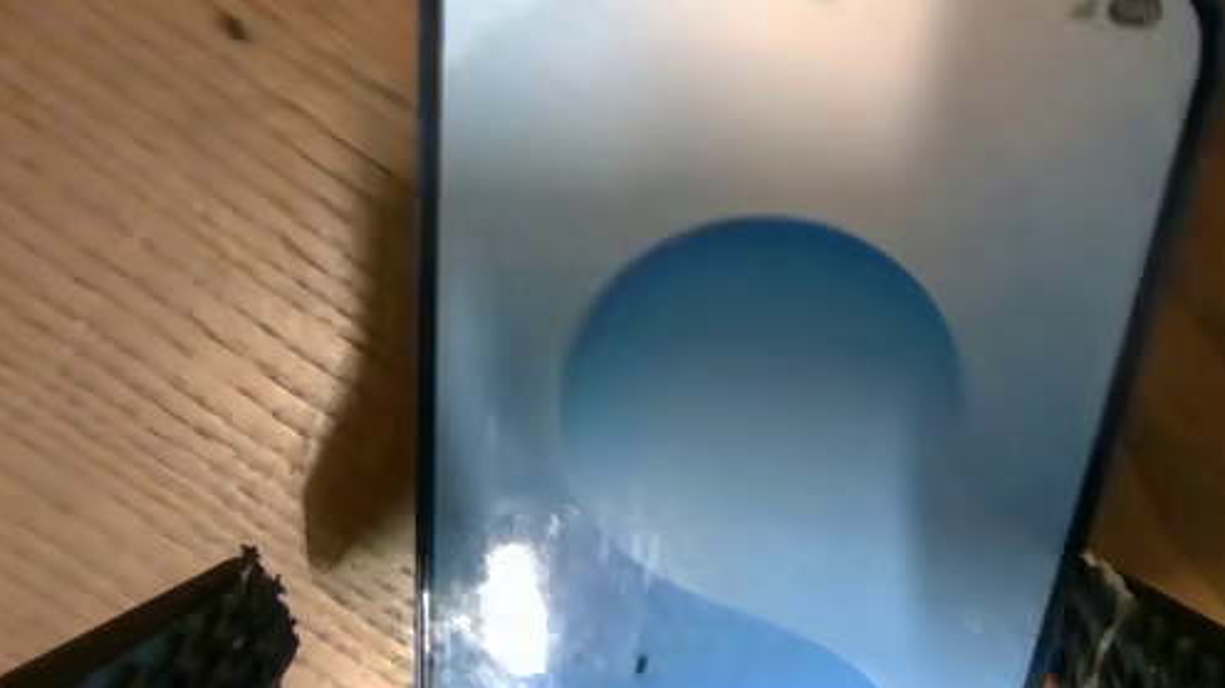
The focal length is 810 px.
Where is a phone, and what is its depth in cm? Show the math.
Pixel: (808, 142)
Edges: (422, 329), (1138, 334)
Size in the image = √((1138 − 422)² + (334 − 329)²) = 716 px
Physical size ≈ 8.2 cm
Distance from the camera = focal length × physical size ÷ size in the image = 810 × 8.2 ÷ 716 = 9.3 cm
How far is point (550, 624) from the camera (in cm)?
10.1
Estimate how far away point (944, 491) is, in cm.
9.5
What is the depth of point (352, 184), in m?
0.091
